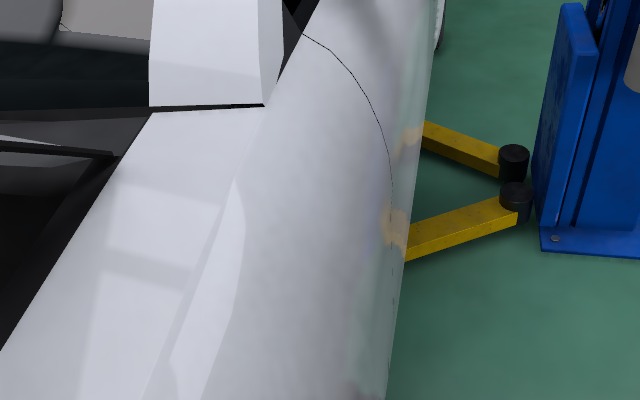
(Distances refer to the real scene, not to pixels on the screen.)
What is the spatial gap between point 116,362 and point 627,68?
4.073 ft

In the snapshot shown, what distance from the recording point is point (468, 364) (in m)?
1.312

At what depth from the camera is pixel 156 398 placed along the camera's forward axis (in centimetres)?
31.0

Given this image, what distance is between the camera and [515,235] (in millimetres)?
1614

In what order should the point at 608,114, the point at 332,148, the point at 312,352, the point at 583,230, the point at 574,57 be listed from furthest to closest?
the point at 583,230 → the point at 608,114 → the point at 574,57 → the point at 332,148 → the point at 312,352

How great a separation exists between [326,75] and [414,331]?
3.300 ft

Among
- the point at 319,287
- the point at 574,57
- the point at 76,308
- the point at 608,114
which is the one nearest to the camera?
the point at 76,308

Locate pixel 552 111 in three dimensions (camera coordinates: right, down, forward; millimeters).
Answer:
(647, -246, 1453)

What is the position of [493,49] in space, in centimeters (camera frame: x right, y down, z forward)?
(83.6, -72.6, 251.7)

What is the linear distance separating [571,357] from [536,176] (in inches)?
23.30

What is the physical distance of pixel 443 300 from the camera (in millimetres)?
1465

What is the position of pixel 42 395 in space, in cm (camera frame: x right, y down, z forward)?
(-16.4, 11.5, 30.8)

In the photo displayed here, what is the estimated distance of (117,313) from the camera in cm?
34.2

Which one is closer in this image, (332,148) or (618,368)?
(332,148)

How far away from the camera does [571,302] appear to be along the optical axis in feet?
4.631

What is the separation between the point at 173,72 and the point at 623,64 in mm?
1153

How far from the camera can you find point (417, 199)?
5.865 feet

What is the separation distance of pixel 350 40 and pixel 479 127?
154.9 centimetres

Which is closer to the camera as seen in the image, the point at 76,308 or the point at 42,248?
the point at 76,308

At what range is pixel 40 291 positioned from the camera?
35.3 centimetres

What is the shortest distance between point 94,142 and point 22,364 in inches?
7.95

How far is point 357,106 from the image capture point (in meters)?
0.584
